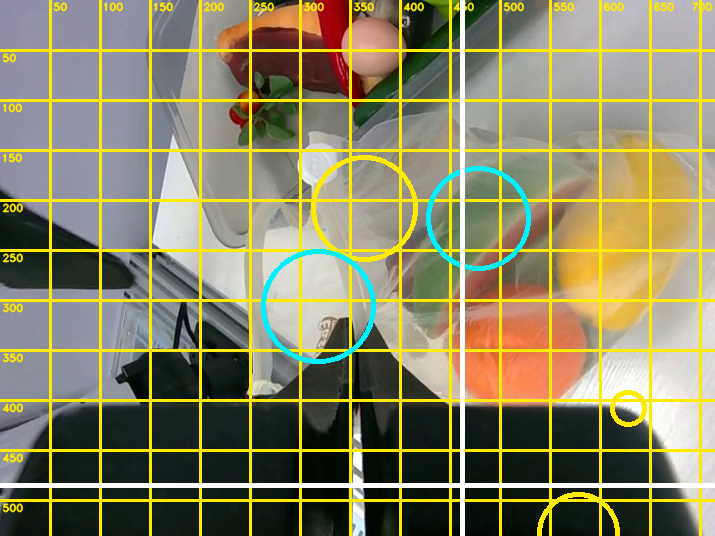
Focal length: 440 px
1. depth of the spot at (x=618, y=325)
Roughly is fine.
27 cm
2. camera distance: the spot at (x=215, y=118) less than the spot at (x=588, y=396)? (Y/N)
N
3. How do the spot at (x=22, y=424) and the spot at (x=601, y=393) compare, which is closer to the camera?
The spot at (x=601, y=393)
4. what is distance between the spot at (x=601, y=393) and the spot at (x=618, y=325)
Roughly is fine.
10 cm
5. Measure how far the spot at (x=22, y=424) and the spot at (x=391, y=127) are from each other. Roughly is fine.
77 cm
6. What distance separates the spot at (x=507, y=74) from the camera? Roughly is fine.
37 cm
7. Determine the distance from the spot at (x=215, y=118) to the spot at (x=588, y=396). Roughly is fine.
51 cm
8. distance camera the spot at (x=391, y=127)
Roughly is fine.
36 cm
